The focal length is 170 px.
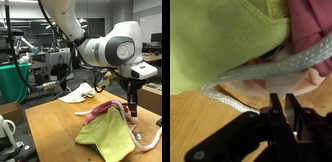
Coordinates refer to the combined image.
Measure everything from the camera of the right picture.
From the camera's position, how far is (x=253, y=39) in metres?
0.124

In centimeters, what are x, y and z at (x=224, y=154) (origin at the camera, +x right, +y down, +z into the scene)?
(-1.4, 3.8, 8.6)

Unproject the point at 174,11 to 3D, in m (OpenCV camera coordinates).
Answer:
(-0.068, -0.062, 0.148)

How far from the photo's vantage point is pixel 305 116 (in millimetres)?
122

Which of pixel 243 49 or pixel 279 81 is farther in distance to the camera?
pixel 279 81

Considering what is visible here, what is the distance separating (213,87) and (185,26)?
5.44 inches

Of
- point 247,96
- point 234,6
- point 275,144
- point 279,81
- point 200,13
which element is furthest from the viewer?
point 247,96

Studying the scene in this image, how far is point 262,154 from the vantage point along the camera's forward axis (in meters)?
0.087

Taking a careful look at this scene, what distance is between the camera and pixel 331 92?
28.8 cm

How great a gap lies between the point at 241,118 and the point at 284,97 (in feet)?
0.304

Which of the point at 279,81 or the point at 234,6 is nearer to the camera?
the point at 234,6

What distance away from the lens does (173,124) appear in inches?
11.97

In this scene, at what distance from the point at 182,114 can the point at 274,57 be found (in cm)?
22.1

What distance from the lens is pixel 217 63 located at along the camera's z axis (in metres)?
0.143

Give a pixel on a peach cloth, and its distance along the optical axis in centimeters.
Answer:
(252,87), 19.2 centimeters

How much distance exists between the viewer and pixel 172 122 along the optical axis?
30.2 cm

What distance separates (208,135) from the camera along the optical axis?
0.318 metres

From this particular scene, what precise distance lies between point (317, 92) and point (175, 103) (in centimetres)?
24.5
